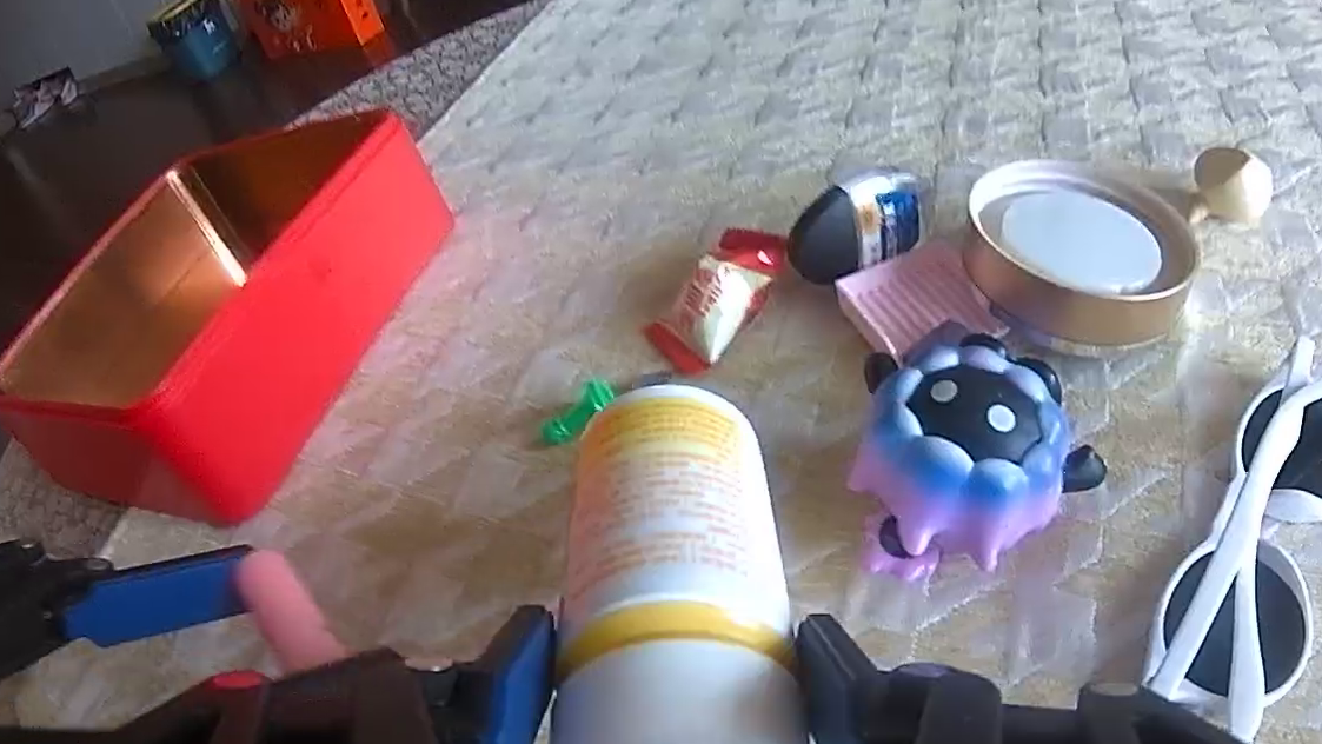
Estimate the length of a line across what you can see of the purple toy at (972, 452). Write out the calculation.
Real span ≈ 5.4 cm
Edge pixels: (952, 344), (994, 569)
Span in the image = √((994 − 952)² + (569 − 344)²) = 229 px
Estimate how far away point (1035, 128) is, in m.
0.331
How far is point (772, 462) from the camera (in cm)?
25.3
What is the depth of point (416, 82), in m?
0.544
